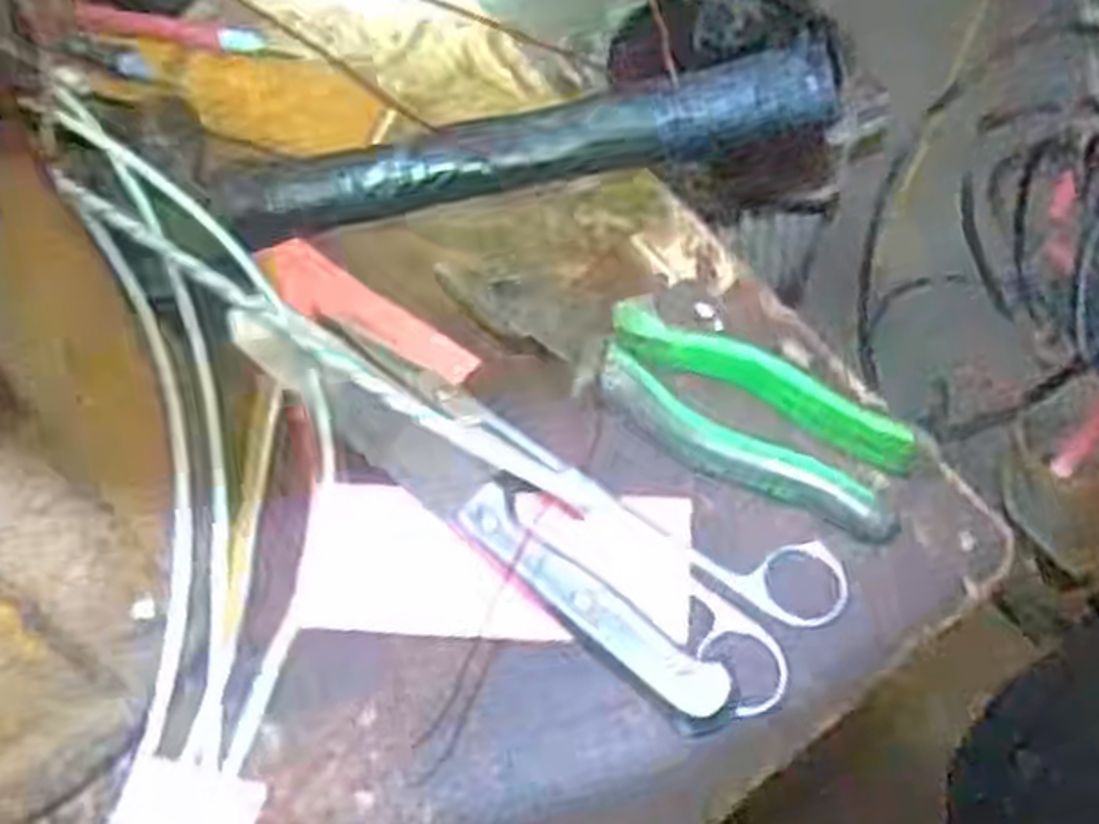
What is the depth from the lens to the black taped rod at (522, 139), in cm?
52.7
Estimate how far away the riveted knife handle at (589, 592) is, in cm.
44.0
